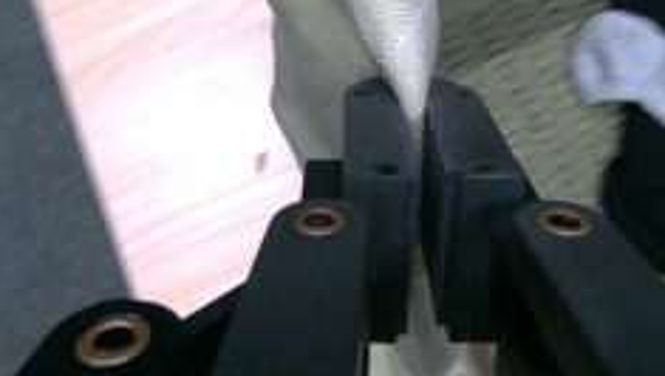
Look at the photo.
How far apart, point to point, are the point at 106,253 and the sock at 352,4? Tell me briefly. Answer: Best guess: 1.07m.
Quick sanity check: the point at 106,253 more than 0.68m out from the camera? Yes or no? Answer: yes
In this image, is the point at 66,26 over 0.9m away from the camera? Yes or no? Answer: no
